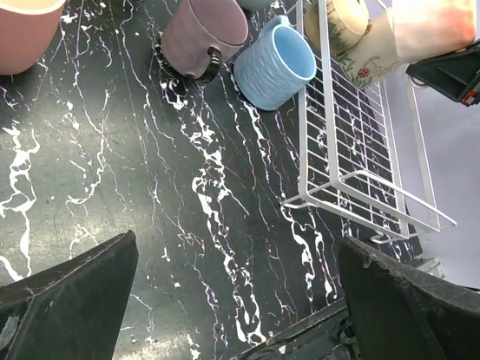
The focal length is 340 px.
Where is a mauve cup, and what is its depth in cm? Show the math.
Pixel: (199, 44)
Endpoints: (175, 11), (233, 54)
Span in the image = sqrt((233 - 175)^2 + (54 - 11)^2) = 72 px
Real span: about 8.3 cm
Distance from the camera = focal length * real span / span in the image = 340 * 8.3 / 72 = 39.2 cm
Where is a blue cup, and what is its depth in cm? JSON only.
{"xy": [276, 66], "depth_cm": 46.6}
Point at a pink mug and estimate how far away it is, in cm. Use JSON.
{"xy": [14, 22], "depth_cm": 24.9}
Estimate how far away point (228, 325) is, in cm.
39.0
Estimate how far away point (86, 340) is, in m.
0.101
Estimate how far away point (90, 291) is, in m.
0.104
